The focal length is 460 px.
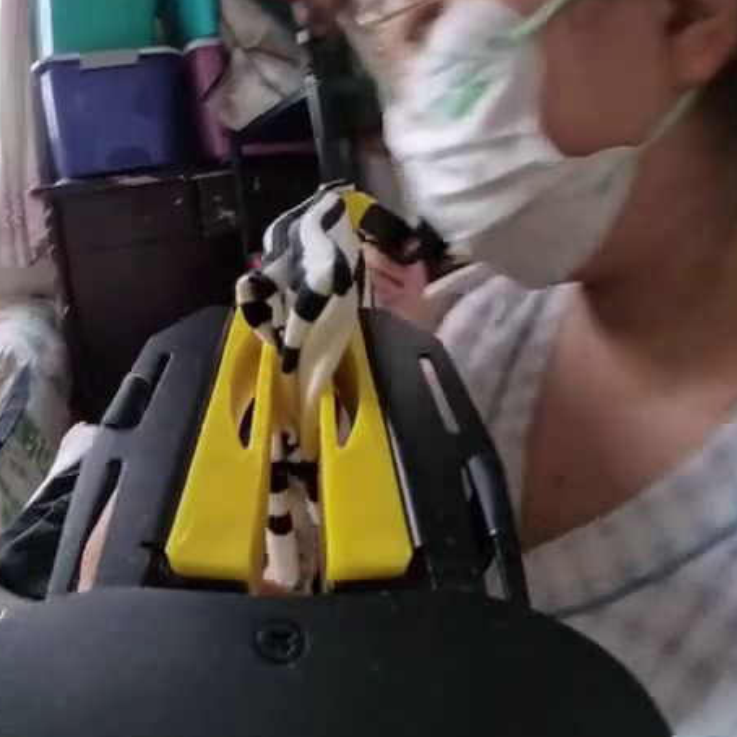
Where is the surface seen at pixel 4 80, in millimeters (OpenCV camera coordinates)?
(-1910, -1467, 1566)

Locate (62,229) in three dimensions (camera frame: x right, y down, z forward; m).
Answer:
(-1.251, -0.535, 1.535)

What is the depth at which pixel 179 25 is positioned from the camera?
5.044 feet

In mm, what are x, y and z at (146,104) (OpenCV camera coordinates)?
(-933, -1112, 1574)

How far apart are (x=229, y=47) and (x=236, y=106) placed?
26.3 centimetres

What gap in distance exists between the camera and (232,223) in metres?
1.88

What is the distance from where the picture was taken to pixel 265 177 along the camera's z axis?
6.045ft

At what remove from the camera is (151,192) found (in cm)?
169.7

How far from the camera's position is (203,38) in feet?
4.87

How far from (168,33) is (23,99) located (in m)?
0.92

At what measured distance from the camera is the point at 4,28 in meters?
1.45

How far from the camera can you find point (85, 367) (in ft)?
5.85

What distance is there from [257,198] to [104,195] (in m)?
0.67

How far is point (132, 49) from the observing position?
1440 mm

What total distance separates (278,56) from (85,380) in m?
1.63

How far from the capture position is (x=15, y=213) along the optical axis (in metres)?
1.88
